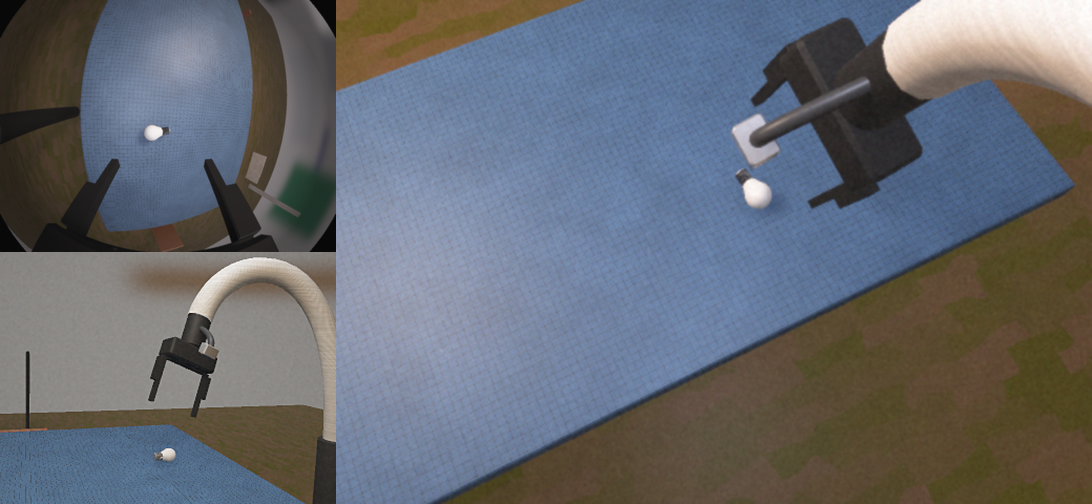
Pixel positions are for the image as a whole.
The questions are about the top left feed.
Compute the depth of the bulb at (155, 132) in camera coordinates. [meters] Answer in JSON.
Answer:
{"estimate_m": 0.22}
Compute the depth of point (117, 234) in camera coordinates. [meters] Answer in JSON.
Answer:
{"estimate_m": 1.08}
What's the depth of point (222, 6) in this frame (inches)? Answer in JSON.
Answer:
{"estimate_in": 10}
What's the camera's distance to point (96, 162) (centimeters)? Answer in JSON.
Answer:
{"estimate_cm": 22}
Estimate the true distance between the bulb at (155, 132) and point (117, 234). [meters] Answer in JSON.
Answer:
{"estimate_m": 1.91}
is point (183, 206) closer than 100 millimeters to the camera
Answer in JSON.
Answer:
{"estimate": false}
